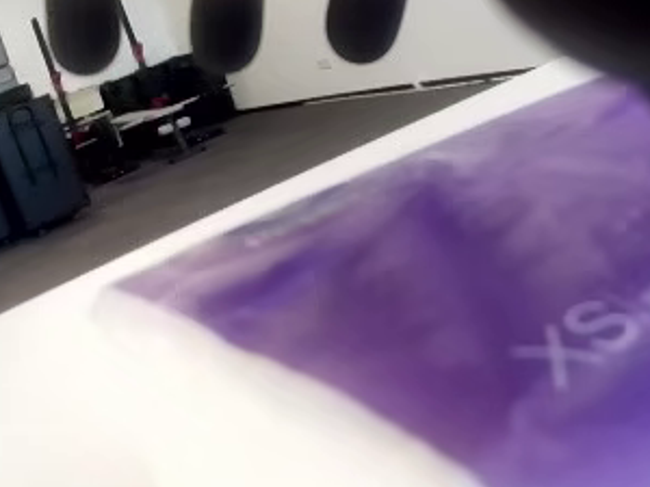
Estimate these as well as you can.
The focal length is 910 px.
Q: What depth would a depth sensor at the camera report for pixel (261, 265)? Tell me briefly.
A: 0.120 m.
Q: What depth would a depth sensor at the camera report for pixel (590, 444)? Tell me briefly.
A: 0.067 m.
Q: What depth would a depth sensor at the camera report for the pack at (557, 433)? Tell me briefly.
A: 0.066 m.
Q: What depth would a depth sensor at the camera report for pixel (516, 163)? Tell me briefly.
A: 0.131 m.
